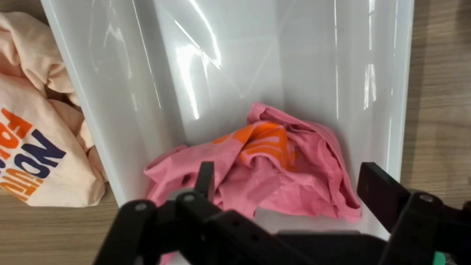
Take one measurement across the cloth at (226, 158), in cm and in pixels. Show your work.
Actual size: about 20.9 cm
Endpoints: (160, 156), (344, 163)
Apparent size = sqrt((344 - 160)^2 + (163 - 156)^2) = 184 px
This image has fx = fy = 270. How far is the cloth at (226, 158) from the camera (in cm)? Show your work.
Distance = focal length * actual size / apparent size = 270 * 20.9 / 184 = 30.7 cm
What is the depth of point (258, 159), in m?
0.29
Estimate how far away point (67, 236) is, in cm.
48.6
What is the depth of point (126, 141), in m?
0.29
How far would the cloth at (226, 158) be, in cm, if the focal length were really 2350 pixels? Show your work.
Distance = focal length * actual size / apparent size = 2350 * 20.9 / 184 = 266.9 cm
